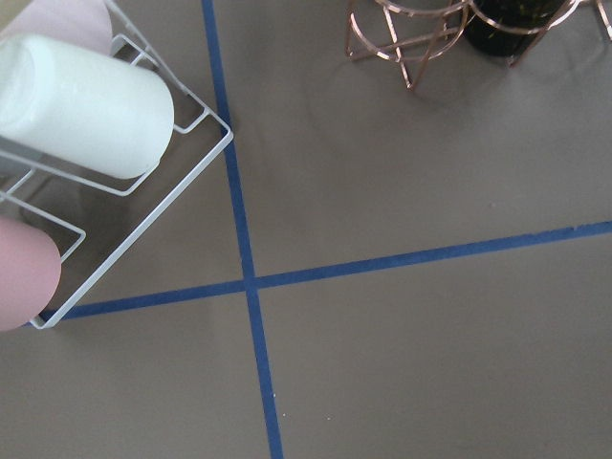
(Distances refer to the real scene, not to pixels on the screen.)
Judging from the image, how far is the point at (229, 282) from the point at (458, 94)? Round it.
25 cm
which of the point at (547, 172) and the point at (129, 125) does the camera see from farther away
The point at (547, 172)
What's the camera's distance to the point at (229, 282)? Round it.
37 cm
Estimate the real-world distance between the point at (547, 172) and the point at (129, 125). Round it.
32 cm
